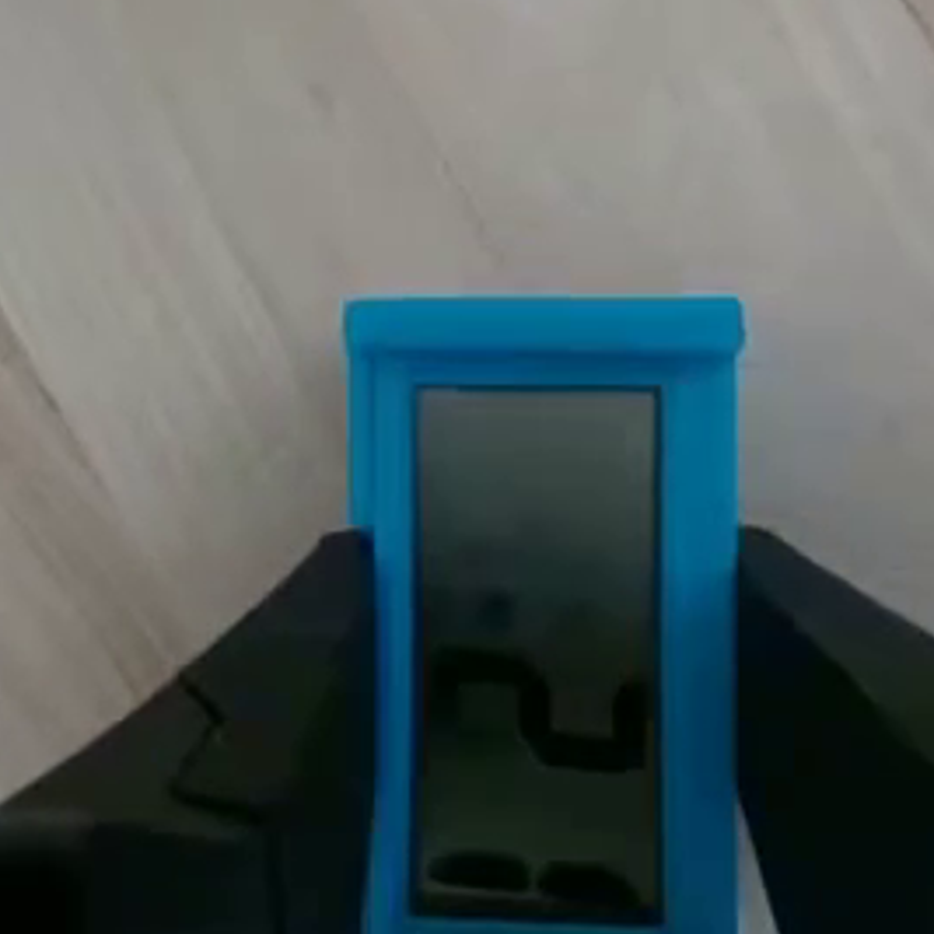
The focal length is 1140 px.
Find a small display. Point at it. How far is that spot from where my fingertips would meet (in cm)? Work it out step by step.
Where the fingertips would meet: at (563, 587), depth ≈ 10.9 cm
Small display: at (540, 456), depth ≈ 10.0 cm
Ahead = object depth - fingertip depth = 10.0 - 10.9 = -0.9 cm
Right of the fingertips ≈ -0.3 cm
Down from the fingertips ≈ -1.3 cm
Straight-line distance = √(ahead² + right² + down²) = √((-0.9)² + (-0.3)² + (-1.3)²) = 1.6 cm
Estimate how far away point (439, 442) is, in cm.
10.1
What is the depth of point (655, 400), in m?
0.100
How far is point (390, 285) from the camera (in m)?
0.116
